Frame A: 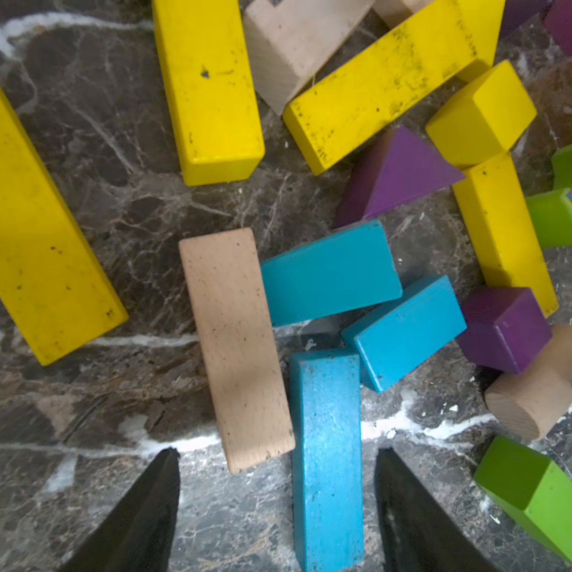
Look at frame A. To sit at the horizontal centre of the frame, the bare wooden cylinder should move left.
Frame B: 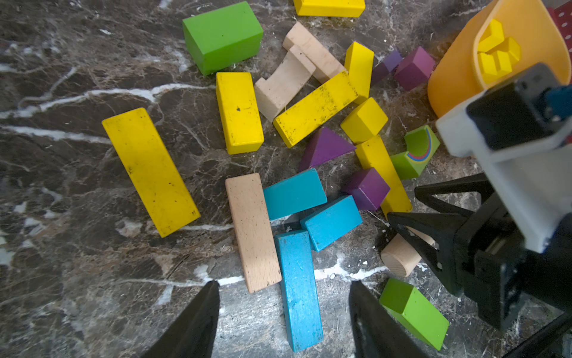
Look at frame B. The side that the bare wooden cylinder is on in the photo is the right.
